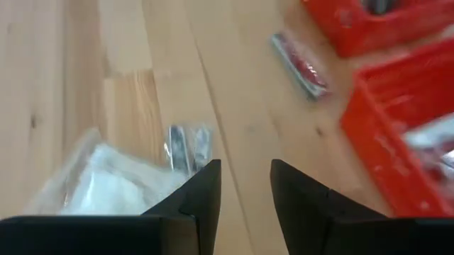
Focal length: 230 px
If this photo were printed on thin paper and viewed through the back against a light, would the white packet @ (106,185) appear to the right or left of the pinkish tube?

Right

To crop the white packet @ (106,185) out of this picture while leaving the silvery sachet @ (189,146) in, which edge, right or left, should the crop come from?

Left

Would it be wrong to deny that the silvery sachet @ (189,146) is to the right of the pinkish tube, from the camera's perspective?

No

